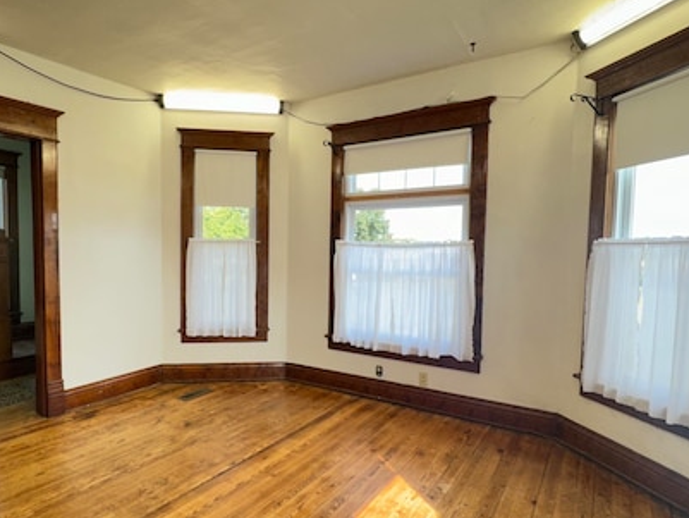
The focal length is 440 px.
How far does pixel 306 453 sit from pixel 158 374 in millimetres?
2042

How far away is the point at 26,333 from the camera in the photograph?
5.49m

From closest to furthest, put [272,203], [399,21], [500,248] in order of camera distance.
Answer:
[399,21], [500,248], [272,203]

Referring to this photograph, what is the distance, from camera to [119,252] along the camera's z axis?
380cm

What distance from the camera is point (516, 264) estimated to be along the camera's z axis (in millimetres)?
3492

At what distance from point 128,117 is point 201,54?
1.13 meters

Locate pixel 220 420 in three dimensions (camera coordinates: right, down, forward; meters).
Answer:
(-1.01, 1.30, 3.34)

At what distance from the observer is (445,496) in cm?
247

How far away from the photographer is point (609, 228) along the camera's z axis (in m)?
3.02

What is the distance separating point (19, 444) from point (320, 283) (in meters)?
2.75

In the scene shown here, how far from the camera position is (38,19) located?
2.66m

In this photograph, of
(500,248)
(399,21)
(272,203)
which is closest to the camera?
(399,21)

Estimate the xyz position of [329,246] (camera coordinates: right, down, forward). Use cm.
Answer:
(-18, -10, 423)

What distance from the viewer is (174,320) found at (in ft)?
13.8

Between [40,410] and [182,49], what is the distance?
10.0ft

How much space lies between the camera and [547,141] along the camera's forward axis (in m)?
3.41

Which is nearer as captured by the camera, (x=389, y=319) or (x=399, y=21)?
(x=399, y=21)

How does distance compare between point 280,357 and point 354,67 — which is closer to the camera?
point 354,67

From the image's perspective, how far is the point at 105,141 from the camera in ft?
12.1

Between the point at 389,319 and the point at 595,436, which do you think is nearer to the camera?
the point at 595,436

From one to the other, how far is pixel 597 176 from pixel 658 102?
1.62 ft

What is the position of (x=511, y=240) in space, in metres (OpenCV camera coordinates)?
(1.23, -0.13, 3.51)

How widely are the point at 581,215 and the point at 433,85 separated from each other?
155 cm
